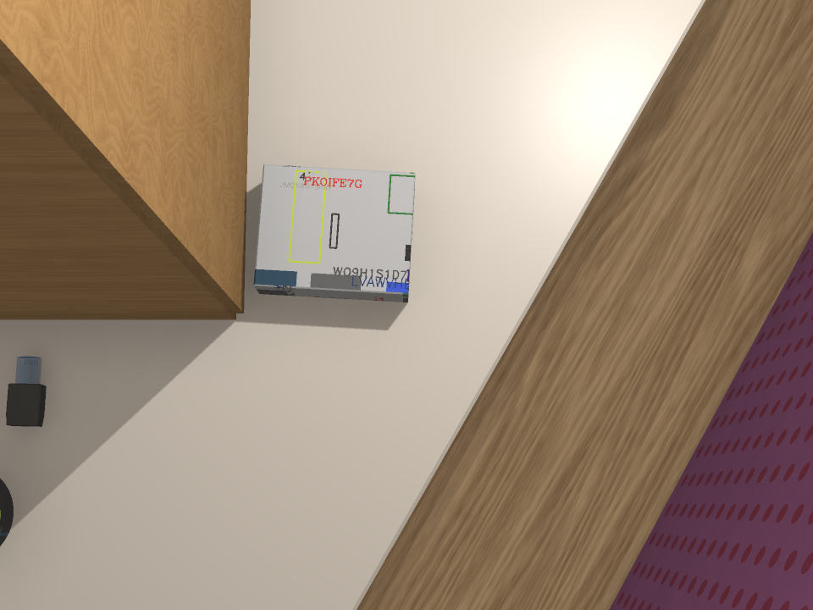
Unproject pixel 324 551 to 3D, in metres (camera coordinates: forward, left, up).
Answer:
(0.641, 0.044, -0.134)

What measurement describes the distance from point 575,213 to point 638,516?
78.8 cm

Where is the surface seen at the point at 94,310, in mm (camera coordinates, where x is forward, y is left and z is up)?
(630, 166, -3)

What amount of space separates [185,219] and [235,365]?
7.11 inches

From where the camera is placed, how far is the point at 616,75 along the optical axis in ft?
2.247

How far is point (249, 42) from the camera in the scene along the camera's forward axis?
0.686 meters

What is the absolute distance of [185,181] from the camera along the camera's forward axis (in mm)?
491

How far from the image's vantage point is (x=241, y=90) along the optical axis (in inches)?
25.79

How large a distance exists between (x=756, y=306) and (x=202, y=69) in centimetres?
103.1

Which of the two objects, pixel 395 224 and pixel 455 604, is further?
pixel 455 604

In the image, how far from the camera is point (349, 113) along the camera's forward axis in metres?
0.682

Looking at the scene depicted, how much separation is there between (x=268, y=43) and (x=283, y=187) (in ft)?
0.323

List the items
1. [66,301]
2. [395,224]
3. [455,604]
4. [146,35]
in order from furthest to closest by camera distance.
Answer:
[455,604] → [395,224] → [66,301] → [146,35]

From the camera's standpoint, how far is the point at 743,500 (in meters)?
1.071

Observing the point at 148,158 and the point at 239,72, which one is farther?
the point at 239,72

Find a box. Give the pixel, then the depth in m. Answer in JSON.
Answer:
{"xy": [334, 233], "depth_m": 0.642}

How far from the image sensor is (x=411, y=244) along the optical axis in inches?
25.51

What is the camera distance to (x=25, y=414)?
64.3cm
